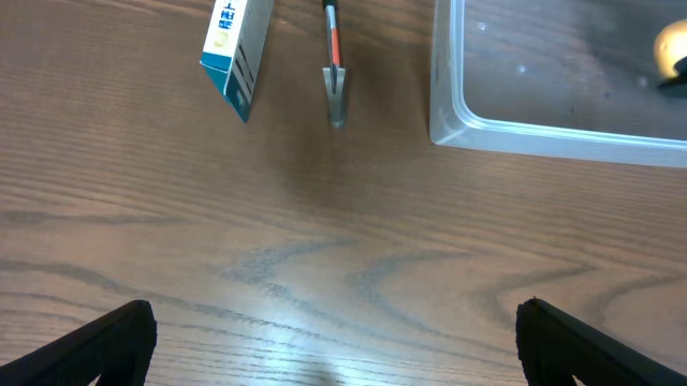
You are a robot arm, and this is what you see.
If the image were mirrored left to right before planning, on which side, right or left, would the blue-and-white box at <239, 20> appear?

right

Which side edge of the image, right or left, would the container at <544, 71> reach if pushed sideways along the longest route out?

left

